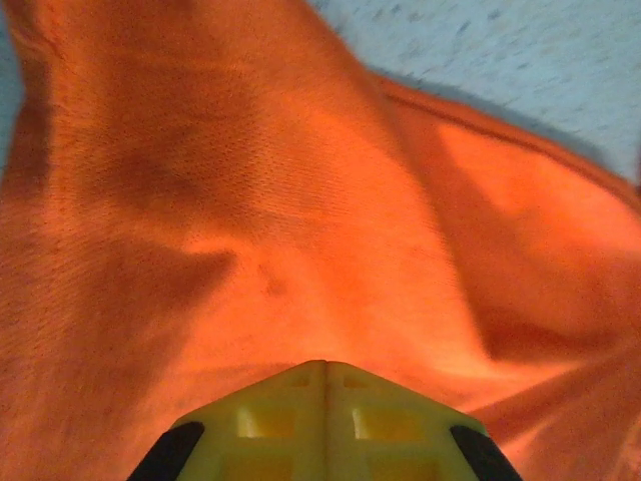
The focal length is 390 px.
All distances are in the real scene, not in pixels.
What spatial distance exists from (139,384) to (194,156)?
0.078 m

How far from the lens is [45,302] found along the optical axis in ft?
0.369

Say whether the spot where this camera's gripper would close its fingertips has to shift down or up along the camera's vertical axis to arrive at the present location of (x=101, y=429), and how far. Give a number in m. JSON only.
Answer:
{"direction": "down", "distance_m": 0.029}

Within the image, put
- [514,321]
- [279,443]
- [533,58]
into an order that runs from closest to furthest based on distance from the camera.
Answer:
[279,443]
[533,58]
[514,321]

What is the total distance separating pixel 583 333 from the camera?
269mm

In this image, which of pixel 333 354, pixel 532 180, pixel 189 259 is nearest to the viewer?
pixel 189 259

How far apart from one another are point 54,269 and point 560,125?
0.234 m

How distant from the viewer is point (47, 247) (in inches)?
4.29

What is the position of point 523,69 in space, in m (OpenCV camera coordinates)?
(0.095, -0.080, 0.181)

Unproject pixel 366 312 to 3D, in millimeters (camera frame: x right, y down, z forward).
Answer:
(18, 29, 155)

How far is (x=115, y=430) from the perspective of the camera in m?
0.131

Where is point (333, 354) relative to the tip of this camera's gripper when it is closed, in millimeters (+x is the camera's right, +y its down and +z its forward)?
(4, 12, 66)

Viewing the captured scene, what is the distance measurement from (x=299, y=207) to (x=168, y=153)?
0.043 meters

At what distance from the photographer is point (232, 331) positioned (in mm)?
139

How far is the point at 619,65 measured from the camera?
213 millimetres

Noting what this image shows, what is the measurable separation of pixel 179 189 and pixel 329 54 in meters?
0.061

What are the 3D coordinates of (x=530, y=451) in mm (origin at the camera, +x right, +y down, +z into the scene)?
(153, 154, 280)

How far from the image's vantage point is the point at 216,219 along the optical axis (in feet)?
0.405

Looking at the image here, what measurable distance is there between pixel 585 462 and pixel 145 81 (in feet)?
1.405

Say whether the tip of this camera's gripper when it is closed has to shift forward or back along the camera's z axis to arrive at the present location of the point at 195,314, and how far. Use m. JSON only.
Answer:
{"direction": "forward", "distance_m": 0.038}

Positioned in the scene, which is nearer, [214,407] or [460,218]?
[214,407]

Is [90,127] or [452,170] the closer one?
[90,127]

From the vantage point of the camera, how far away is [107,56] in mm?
105

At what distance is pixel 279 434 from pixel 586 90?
0.232 m

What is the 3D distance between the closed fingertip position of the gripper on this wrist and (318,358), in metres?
0.065

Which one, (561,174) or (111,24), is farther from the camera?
(561,174)

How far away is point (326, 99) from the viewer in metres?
0.117
